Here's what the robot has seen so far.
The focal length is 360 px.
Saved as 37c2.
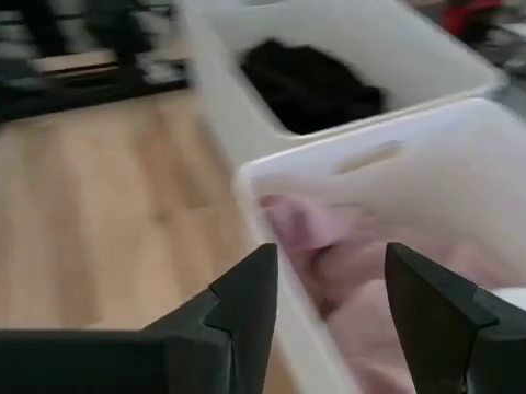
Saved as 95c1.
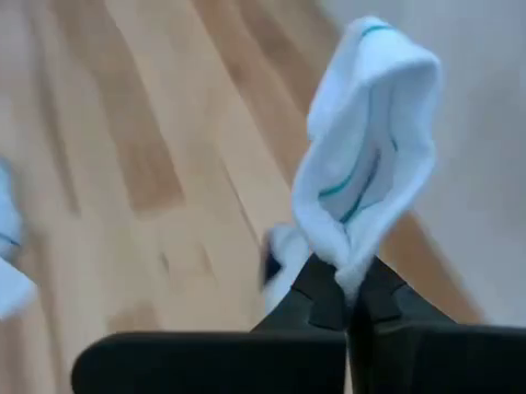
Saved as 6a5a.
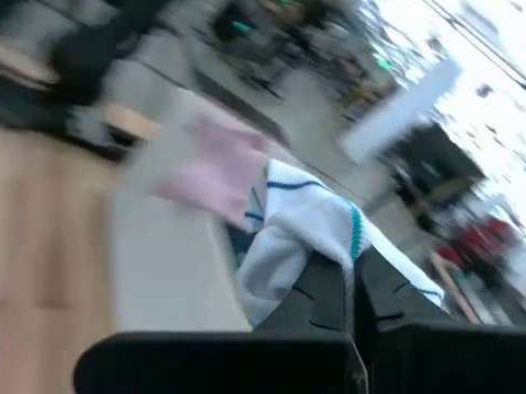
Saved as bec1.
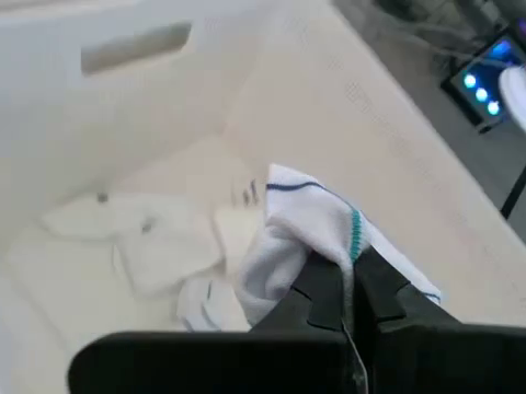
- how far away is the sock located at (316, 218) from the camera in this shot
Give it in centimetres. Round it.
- approx. 10 centimetres
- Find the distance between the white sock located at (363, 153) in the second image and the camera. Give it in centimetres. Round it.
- approx. 9 centimetres
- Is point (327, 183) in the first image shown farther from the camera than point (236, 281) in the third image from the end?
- yes
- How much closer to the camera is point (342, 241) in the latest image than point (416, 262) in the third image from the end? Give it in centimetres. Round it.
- 18 centimetres
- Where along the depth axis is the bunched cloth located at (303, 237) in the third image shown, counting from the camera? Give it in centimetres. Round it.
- approx. 10 centimetres
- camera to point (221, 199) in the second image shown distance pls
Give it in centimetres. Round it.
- approx. 32 centimetres
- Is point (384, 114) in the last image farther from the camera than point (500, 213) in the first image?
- no
